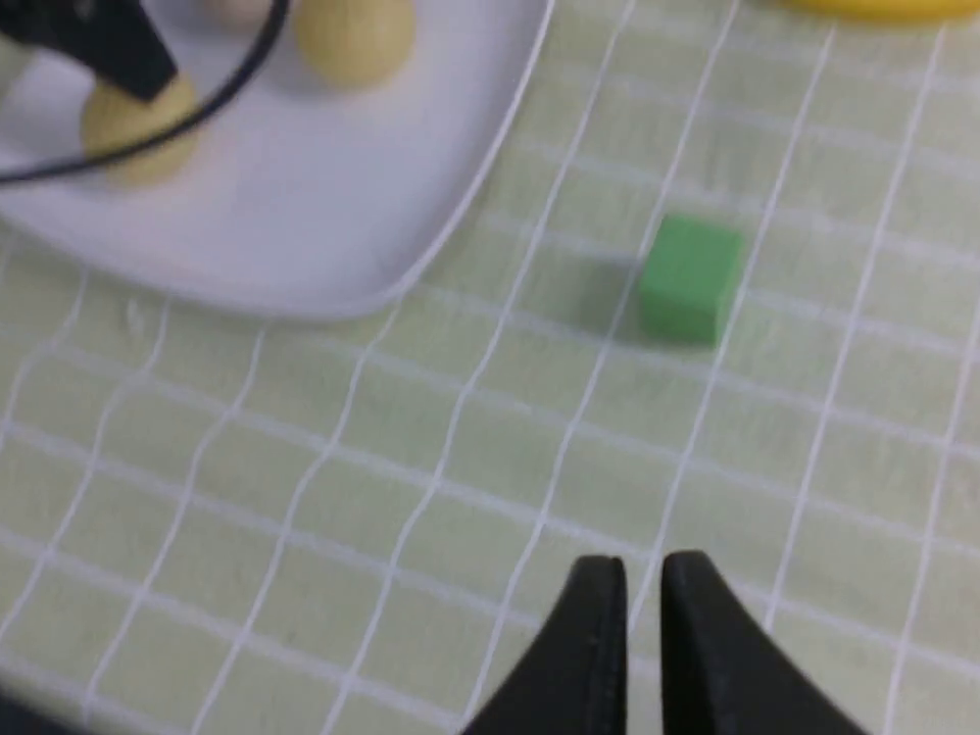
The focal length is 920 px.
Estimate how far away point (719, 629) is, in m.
0.09
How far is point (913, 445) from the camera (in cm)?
37.1
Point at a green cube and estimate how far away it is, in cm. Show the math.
Pixel: (691, 279)
Endpoints: (669, 343), (704, 221)
Apparent size = √((704 - 669)² + (343 - 221)²) = 127 px
True size ≈ 5.5 cm
Distance from the camera = focal length · true size / apparent size = 920 · 5.5 / 127 = 39.8 cm
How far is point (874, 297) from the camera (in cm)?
39.6
